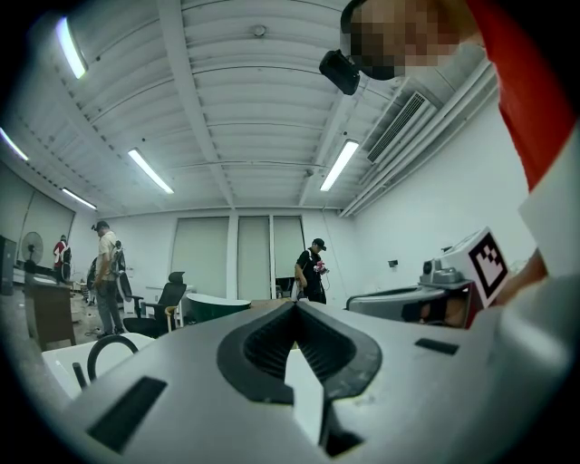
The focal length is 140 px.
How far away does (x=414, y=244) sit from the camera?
75.69 inches

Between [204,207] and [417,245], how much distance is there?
454.6 cm

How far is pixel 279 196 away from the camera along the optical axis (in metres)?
3.29

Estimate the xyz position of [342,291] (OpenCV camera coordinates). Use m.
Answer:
(1.225, 1.452, 3.058)

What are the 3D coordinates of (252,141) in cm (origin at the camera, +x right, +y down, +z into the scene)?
(-58.8, -135.2, 179.9)

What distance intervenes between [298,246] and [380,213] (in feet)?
6.75

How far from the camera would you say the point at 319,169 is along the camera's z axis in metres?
2.38

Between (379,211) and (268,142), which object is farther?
(379,211)

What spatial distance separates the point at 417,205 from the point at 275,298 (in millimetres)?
3355

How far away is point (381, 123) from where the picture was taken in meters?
1.46

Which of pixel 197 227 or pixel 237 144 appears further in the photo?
pixel 197 227

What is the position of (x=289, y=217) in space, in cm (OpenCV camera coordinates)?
(-5.3, -35.8, 354.1)

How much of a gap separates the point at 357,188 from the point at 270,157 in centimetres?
221.6

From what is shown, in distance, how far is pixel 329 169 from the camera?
2167 mm

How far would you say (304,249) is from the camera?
3.31 m

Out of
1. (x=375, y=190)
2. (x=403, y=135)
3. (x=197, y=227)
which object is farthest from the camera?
(x=197, y=227)

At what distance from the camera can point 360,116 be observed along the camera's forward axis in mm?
1405

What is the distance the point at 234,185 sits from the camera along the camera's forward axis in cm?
274.1

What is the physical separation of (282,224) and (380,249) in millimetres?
2408

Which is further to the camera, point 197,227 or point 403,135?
point 197,227

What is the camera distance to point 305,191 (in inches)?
113.17

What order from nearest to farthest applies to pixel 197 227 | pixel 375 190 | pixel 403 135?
pixel 403 135
pixel 375 190
pixel 197 227

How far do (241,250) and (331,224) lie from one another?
2.39 metres
